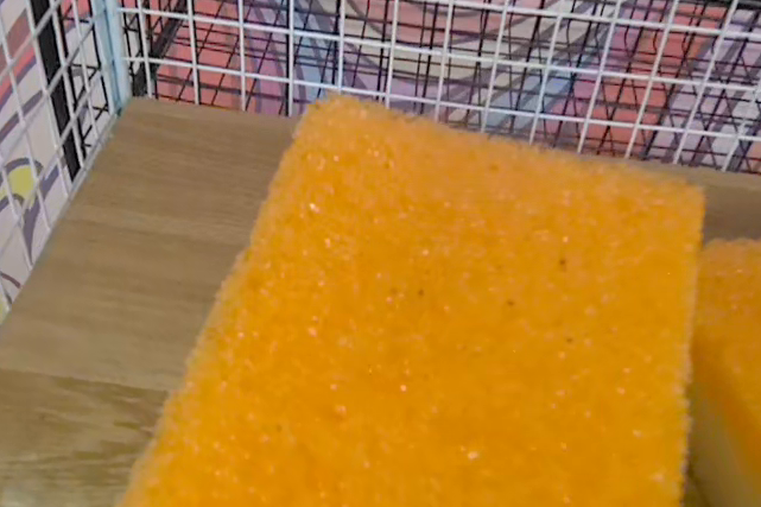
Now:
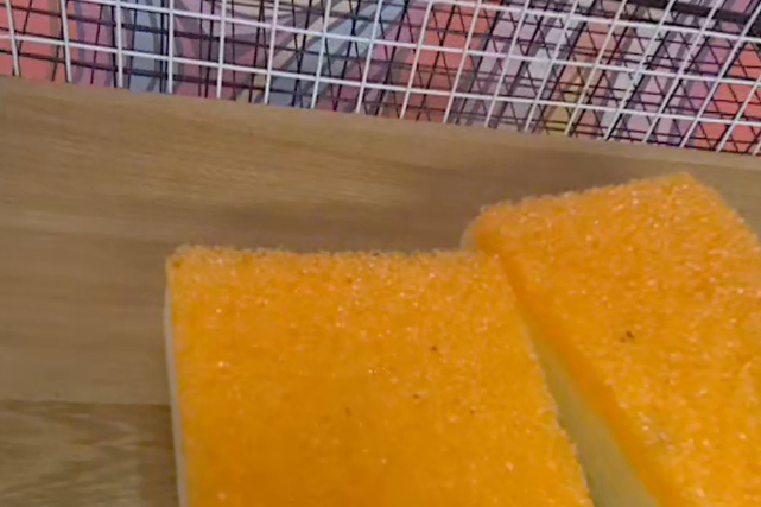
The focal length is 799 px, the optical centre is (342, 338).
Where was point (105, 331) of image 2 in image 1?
[174, 324]
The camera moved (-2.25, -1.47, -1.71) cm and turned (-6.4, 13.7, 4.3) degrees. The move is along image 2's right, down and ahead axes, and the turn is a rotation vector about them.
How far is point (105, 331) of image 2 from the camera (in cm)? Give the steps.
Same point in image 1: (174, 324)
Lens distortion: small
Corrected for the turn = (174, 324) rotated by (6.4, -13.7, -4.3) degrees = (-47, 250)
Parallax in x = -47 - 105 = -152 px
Pixels from centre = -47 - 342 = -389 px
Depth = (focal length × move right - pixels from centre × move ahead) / parallax = (799 × (-2.25) - (-389) × (-1.71)) / (-152) = (-1797.75 - 665.19) / (-152) = -2462.94 / (-152) = 16.2 cm
